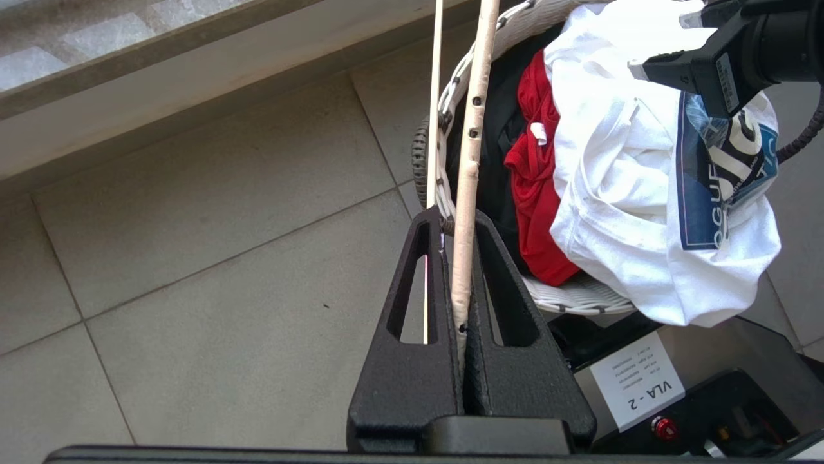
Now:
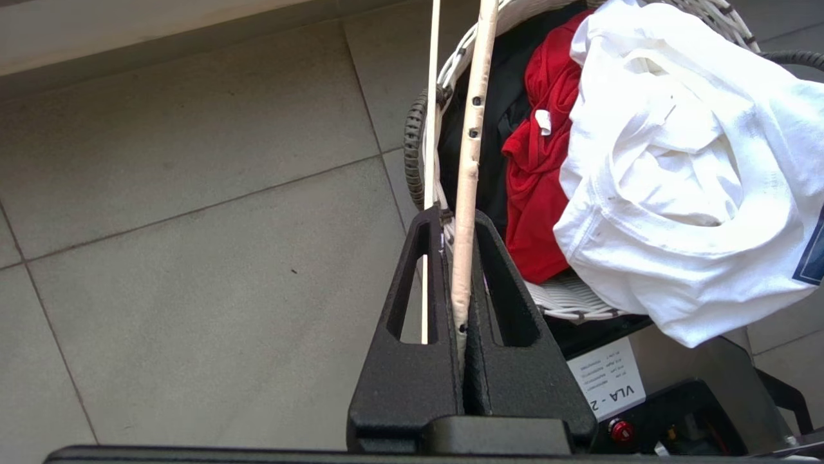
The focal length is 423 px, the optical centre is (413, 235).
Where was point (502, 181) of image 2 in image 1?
[508, 191]
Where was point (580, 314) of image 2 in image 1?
[601, 309]
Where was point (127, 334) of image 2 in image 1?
[177, 381]
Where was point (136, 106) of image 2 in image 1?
[174, 169]
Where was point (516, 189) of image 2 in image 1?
[522, 197]
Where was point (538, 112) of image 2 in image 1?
[533, 125]
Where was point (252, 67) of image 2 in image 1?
[272, 123]
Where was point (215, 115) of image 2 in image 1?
[243, 169]
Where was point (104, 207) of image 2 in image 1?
[150, 263]
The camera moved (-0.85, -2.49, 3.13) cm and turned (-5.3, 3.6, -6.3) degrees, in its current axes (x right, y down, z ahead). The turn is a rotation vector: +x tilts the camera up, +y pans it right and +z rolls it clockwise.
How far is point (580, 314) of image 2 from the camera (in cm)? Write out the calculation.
Match in image 1: (601, 309)
Lens distortion: small
Without the rotation = (601, 309) rotated by (5.3, -3.6, 6.3) degrees = (561, 286)
Shift in y = 286 - 314 = -28 px
Pixels from centre = 286 - 235 = 51 px
Depth = (focal length × move down - pixels from centre × move ahead) / shift = (423 × (-2.49) - 51 × 3.13) / (-28) = (-1053.27 - 159.63) / (-28) = -1212.9 / (-28) = 43.3 cm
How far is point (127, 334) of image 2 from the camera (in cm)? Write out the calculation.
Match in image 1: (177, 381)
Lens distortion: small
Without the rotation = (177, 381) rotated by (5.3, -3.6, 6.3) degrees = (134, 315)
Shift in y = 315 - 334 = -19 px
Pixels from centre = 315 - 235 = 80 px
Depth = (focal length × move down - pixels from centre × move ahead) / shift = (423 × (-2.49) - 80 × 3.13) / (-19) = (-1053.27 - 250.4) / (-19) = -1303.67 / (-19) = 68.6 cm
